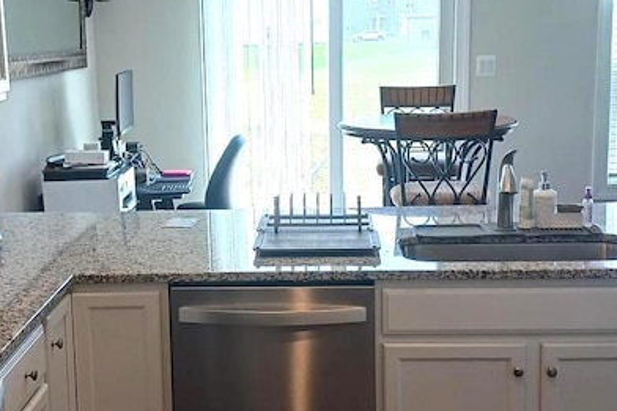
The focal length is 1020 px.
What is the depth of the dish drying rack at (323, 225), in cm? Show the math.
Opposite edges: (255, 236), (378, 236)
Physical size ≈ 37.0 cm
Apparent size = 378 − 255 = 123 px
Distance = focal length × physical size ÷ apparent size = 1020 × 37.0 ÷ 123 = 306.8 cm
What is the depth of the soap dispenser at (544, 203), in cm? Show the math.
Opposite edges: (545, 172), (544, 227)
Physical size ≈ 16.8 cm
Apparent size = √((545 − 544)² + (227 − 172)²) = 55 px
Distance = focal length × physical size ÷ apparent size = 1020 × 16.8 ÷ 55 = 311.6 cm
